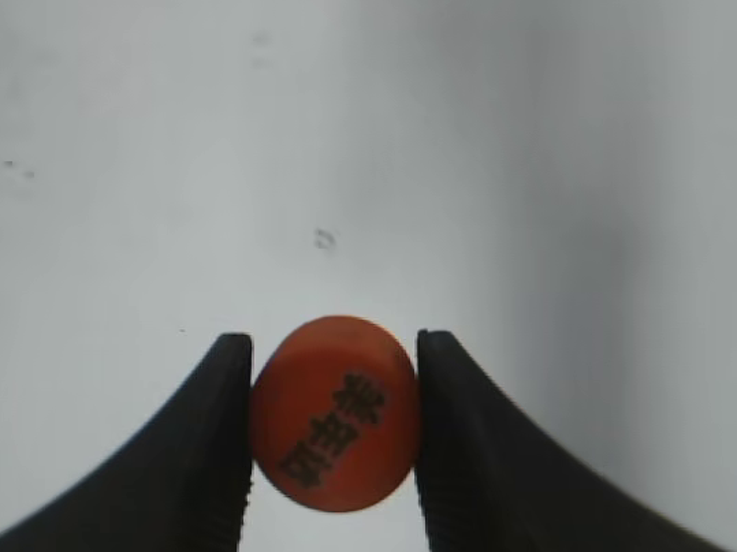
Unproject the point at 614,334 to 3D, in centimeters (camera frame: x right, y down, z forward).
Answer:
(9.4, 2.2, 26.3)

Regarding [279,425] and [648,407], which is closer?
[279,425]

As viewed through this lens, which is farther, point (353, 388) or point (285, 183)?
point (285, 183)

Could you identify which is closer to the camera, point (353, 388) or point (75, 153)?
point (353, 388)

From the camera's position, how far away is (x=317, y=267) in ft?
0.88

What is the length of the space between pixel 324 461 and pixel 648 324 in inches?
7.49

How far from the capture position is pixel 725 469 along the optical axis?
265 mm

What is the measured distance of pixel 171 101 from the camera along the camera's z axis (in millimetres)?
264

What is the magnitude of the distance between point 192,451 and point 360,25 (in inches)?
8.37

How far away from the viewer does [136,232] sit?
0.27m

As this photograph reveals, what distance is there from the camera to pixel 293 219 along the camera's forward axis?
0.27 meters

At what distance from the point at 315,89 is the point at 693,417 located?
19.2 centimetres

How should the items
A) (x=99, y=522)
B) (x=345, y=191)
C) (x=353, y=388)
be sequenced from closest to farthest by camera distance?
(x=99, y=522) → (x=353, y=388) → (x=345, y=191)

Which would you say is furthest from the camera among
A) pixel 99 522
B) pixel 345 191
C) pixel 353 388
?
pixel 345 191

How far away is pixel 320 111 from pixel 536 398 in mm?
140

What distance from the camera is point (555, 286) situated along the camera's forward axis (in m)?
0.26

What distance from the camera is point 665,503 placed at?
26.9cm

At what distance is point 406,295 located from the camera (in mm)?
266

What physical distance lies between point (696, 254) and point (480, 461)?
21.1 centimetres

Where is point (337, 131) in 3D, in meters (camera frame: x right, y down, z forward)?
(-0.012, -0.057, 0.261)

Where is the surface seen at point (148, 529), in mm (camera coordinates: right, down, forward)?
(-21, 25, 66)

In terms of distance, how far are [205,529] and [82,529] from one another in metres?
0.02

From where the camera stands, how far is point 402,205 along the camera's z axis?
0.26m
